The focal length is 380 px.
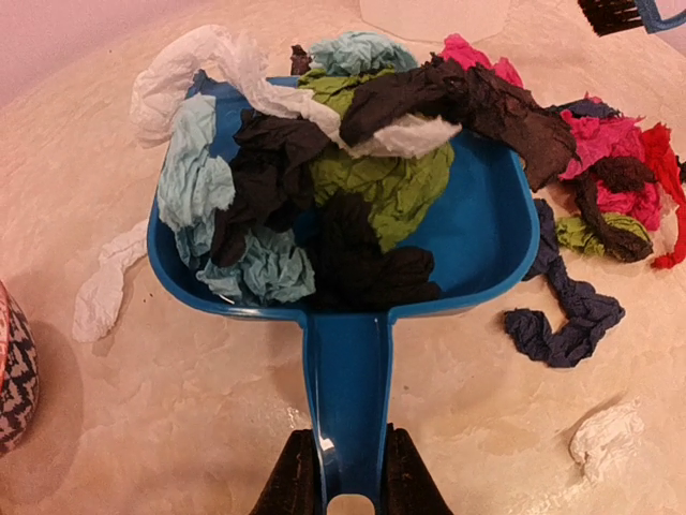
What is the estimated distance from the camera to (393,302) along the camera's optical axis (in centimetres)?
9.9

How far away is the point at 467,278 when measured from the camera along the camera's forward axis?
0.376ft

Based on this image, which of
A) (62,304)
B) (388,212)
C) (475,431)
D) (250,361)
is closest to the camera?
(388,212)

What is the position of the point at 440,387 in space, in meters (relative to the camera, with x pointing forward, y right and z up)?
(0.162, 0.044, -0.059)

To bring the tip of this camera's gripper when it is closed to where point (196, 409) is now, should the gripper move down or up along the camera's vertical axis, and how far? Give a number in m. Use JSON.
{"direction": "down", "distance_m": 0.022}

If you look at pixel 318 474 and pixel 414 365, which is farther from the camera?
pixel 414 365

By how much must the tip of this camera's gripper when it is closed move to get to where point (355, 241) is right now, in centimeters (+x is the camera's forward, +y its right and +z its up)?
(0.6, 0.2, 5.5)

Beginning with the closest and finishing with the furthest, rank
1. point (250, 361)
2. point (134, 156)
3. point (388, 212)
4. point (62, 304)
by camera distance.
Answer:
point (388, 212), point (250, 361), point (62, 304), point (134, 156)

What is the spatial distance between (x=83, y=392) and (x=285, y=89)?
18.9 cm

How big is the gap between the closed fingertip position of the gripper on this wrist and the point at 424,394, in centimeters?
7.7

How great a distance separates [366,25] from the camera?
34.9 cm

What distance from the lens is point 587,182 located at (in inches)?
7.30

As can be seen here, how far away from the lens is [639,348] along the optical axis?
0.160 m

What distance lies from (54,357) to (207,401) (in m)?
0.112

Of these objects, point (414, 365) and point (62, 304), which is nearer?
point (414, 365)

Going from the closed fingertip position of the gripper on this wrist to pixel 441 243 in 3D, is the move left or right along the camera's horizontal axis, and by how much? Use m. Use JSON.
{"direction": "right", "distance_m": 0.030}

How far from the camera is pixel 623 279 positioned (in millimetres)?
182

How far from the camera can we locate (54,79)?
382mm

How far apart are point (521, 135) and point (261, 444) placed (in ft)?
0.540

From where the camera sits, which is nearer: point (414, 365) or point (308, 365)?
point (308, 365)

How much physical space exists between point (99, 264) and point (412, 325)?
197 millimetres

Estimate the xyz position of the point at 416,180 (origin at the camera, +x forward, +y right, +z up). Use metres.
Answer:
(0.108, 0.021, 0.023)

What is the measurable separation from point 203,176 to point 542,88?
31.4 centimetres

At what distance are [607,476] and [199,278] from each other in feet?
0.635

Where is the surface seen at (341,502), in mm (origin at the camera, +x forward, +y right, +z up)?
(83, -1, -63)

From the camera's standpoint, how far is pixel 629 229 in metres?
0.176

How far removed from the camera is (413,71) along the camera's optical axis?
0.109 m
